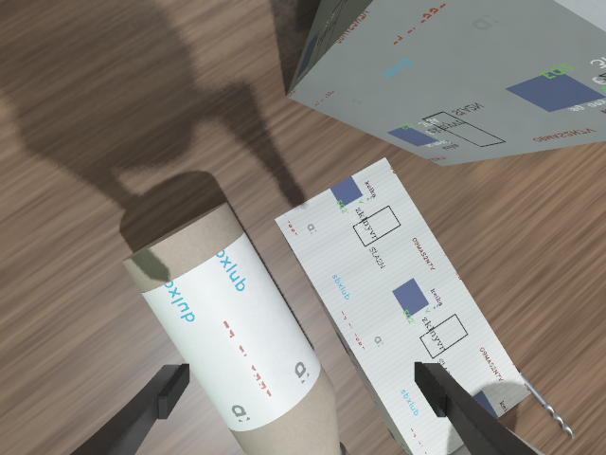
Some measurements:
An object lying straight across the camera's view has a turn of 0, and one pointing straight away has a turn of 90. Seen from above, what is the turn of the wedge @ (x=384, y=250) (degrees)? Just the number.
61
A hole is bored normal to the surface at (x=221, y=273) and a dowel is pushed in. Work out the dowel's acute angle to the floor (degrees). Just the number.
72
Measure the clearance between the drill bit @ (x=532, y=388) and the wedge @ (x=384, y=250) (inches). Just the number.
0.8
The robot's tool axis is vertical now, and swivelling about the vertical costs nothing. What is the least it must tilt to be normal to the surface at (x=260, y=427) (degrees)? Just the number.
26
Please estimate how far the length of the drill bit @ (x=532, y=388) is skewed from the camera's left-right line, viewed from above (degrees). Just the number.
46
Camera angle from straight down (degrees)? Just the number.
15
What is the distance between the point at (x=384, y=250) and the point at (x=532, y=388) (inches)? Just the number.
5.2
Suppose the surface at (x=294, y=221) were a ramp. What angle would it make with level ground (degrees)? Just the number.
14
